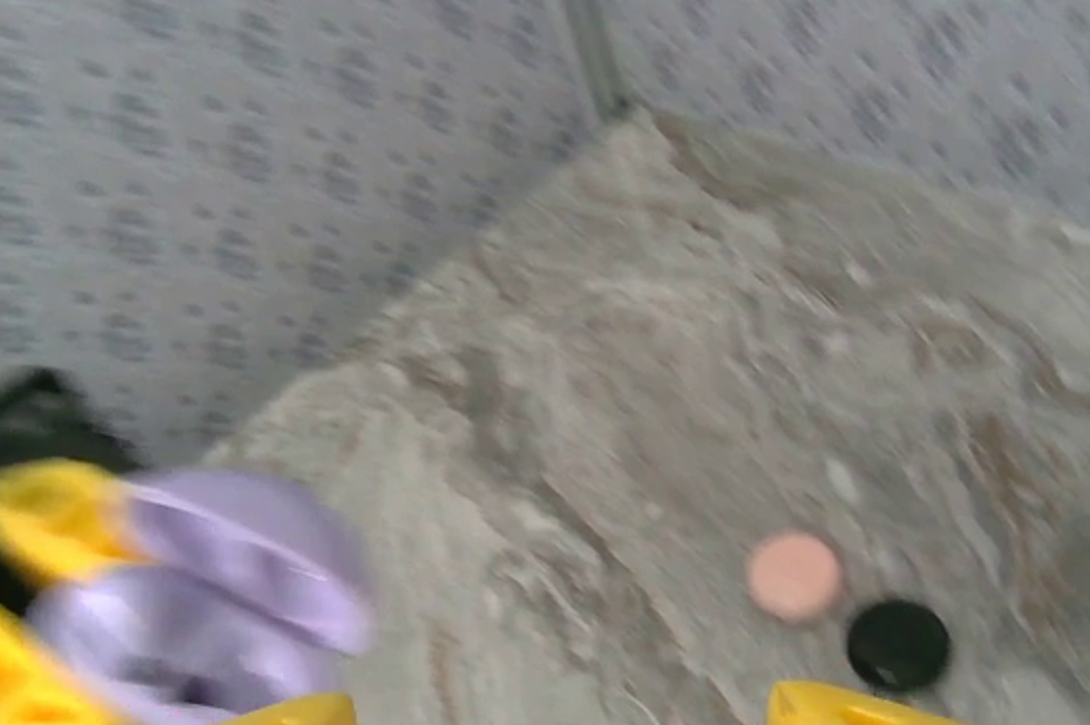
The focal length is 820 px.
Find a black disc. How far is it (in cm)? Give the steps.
Pixel: (896, 635)
Opposite edges: (847, 646), (948, 646)
Size in the image = 948 - 847 = 101 px
True size ~ 4.6 cm
Depth = focal length * true size / size in the image = 820 * 4.6 / 101 = 37.3 cm
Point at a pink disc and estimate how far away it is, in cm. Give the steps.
Pixel: (793, 566)
Opposite edges: (749, 577), (839, 577)
Size in the image = 839 - 749 = 90 px
True size ~ 4.7 cm
Depth = focal length * true size / size in the image = 820 * 4.7 / 90 = 42.8 cm
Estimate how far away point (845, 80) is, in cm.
64.4
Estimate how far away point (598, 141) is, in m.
0.821
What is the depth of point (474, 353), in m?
0.671
